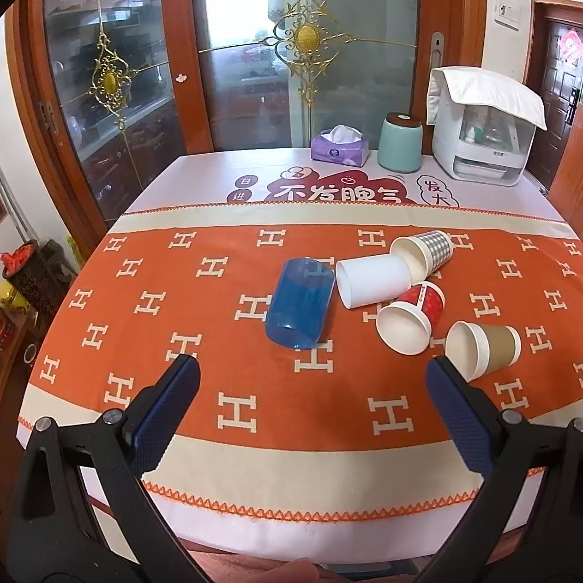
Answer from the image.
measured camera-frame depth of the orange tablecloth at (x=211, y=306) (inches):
15.8
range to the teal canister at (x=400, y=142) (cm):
61.9
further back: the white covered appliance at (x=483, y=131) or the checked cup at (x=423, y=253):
white covered appliance
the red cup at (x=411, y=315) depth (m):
0.313
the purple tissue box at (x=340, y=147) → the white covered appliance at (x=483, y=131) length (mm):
382
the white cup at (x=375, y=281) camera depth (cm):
36.6
